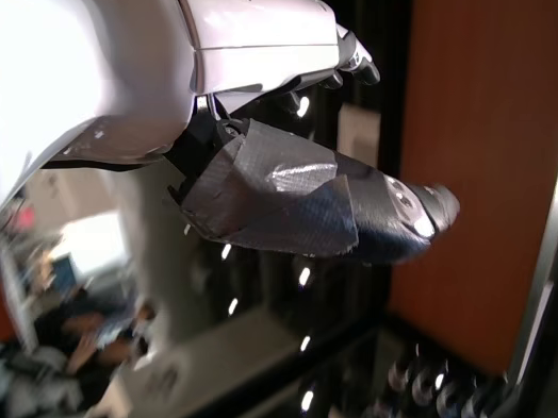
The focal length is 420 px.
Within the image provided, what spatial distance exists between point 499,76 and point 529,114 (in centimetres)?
6.2

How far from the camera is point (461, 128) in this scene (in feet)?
1.942

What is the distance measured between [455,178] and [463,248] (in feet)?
0.378

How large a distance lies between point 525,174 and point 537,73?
4.96 inches

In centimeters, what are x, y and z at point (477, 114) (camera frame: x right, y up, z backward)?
(27.0, 12.9, -56.2)

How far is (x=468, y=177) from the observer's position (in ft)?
2.003

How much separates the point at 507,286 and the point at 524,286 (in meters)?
0.028

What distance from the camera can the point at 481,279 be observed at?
64.5 cm

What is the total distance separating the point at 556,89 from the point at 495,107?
80 mm

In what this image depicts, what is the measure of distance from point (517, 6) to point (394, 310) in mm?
588

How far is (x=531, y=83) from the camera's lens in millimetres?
485

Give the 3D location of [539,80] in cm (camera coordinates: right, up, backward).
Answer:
(30.4, 15.0, -47.7)

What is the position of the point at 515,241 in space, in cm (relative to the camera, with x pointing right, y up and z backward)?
(32.7, -4.6, -57.1)

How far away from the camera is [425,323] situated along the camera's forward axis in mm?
793

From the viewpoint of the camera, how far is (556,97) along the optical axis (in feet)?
1.527

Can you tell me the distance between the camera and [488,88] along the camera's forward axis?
53.7 cm

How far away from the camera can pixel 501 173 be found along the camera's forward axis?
55.9 cm

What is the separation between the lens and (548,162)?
49.6 cm
